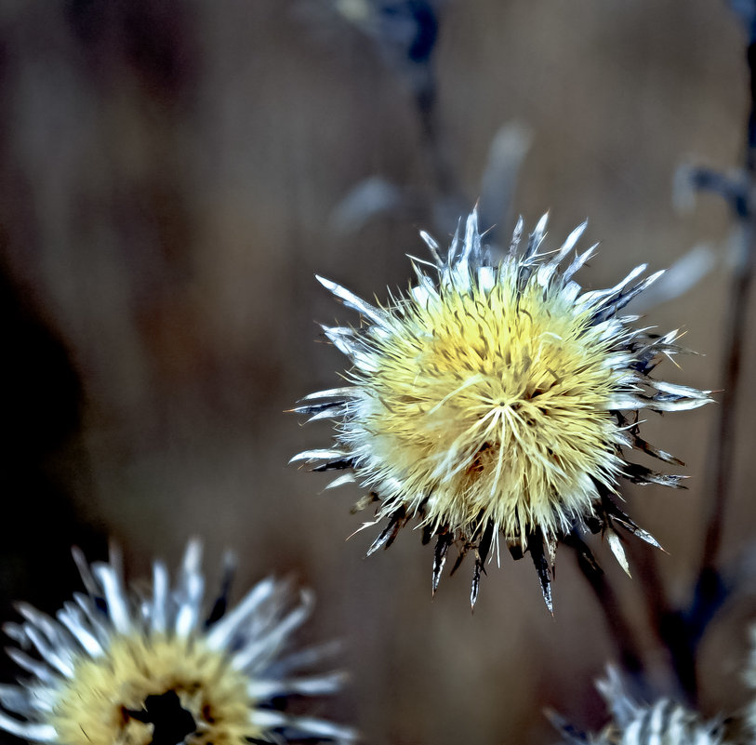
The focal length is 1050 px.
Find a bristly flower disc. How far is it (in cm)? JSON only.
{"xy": [499, 401], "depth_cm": 7.5}
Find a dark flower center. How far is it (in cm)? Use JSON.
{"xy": [165, 718], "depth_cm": 8.4}
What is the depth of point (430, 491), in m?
0.077
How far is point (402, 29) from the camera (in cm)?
10.5
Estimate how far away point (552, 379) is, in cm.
7.6
